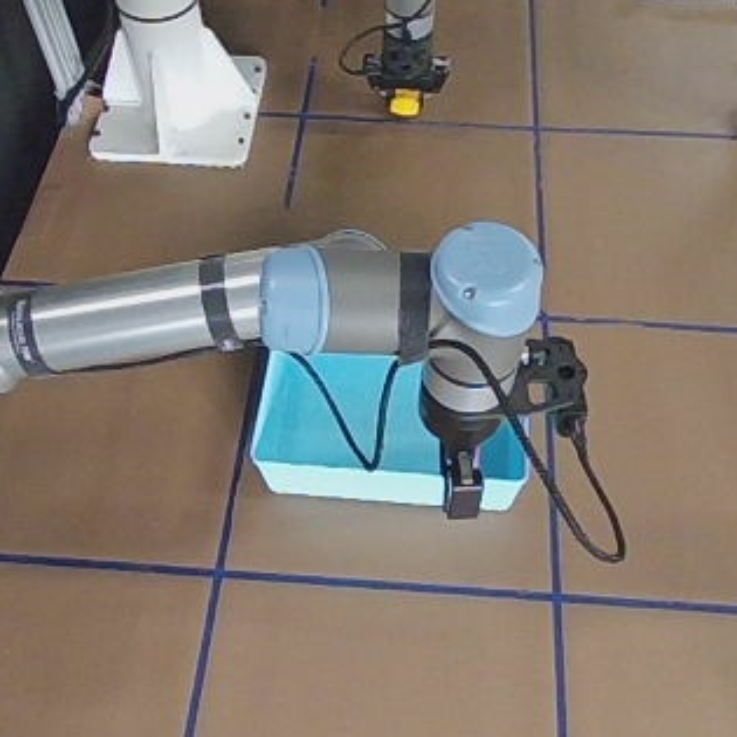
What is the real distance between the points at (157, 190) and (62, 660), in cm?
72.7
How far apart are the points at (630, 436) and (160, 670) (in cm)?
64.1
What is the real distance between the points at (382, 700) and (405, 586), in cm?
12.9
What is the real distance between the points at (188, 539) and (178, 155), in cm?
65.9
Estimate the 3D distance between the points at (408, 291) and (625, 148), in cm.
98.3
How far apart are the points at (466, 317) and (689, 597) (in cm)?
61.6
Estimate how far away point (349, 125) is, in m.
1.468
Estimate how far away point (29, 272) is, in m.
1.280
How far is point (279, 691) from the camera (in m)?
0.948
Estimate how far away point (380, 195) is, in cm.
138.2
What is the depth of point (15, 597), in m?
1.007
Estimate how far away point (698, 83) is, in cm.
153.5
